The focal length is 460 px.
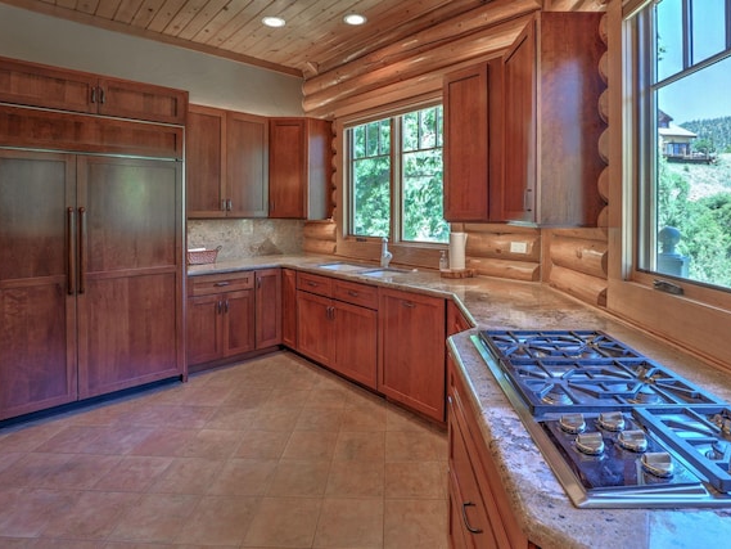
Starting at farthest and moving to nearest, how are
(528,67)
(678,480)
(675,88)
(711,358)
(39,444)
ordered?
(39,444) > (528,67) > (675,88) > (711,358) > (678,480)

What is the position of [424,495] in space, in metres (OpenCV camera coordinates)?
(0.29, 1.08, 2.24)

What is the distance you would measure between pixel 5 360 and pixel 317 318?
2.13 metres

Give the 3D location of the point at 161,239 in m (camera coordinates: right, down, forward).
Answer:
(-1.54, -0.26, 3.50)

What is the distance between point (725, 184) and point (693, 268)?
320 millimetres

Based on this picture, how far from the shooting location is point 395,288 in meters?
3.14

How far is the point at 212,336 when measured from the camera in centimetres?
403

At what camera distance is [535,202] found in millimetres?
2224

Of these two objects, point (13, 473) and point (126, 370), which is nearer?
point (13, 473)

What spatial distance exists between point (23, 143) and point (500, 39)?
10.3ft

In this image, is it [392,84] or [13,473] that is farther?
[392,84]

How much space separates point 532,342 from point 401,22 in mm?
3279

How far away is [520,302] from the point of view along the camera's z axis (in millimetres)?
2424

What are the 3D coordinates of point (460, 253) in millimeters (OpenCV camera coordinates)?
(697, -150, 3340)

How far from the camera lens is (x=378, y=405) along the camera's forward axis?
3.33 metres

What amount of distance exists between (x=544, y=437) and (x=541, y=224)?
59.8 inches

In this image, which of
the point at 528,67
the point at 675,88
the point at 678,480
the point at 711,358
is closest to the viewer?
the point at 678,480

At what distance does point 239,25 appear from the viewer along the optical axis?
13.1 ft

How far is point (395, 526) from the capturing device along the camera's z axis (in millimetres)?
2020

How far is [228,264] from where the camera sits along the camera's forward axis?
174 inches

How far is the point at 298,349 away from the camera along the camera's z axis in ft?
14.1

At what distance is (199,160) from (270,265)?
3.72 ft

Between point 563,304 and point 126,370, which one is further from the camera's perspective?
point 126,370
